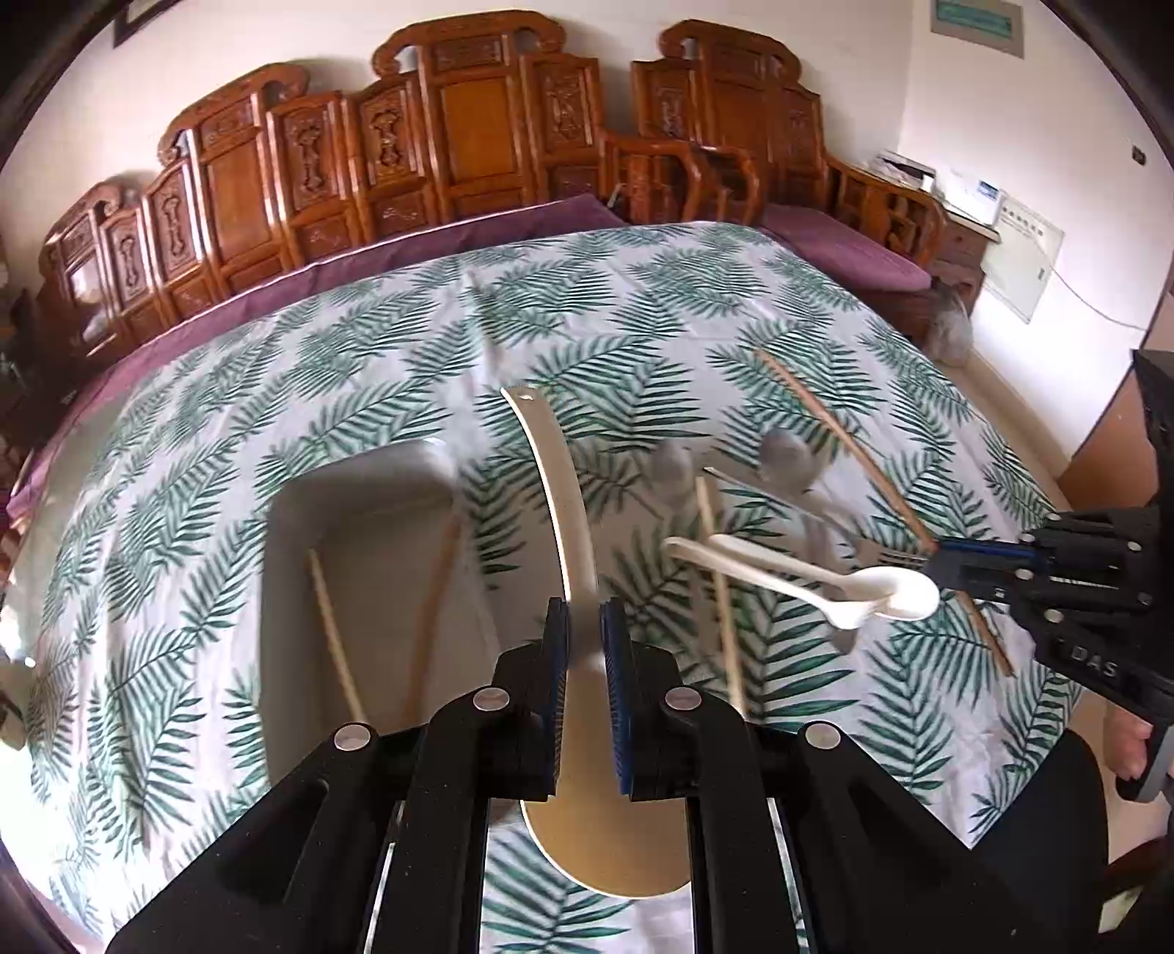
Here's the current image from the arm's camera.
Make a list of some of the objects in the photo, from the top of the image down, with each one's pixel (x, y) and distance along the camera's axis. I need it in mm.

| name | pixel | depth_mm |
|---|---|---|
| purple seat cushion | [580, 213] | 966 |
| purple seat cushion | [846, 255] | 828 |
| metal spoon | [787, 464] | 291 |
| metal spoon | [673, 467] | 305 |
| gray metal tray | [376, 521] | 273 |
| white plastic spoon | [907, 594] | 220 |
| wooden chopstick | [425, 633] | 232 |
| wooden chopstick | [334, 644] | 224 |
| wooden chopstick | [731, 652] | 222 |

